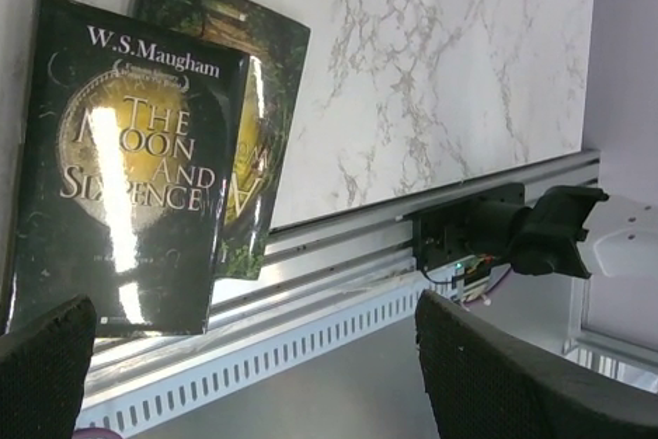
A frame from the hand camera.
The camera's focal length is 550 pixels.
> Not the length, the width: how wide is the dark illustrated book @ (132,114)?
144 mm
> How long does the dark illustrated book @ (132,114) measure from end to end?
212 mm
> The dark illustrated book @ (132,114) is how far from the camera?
363 mm
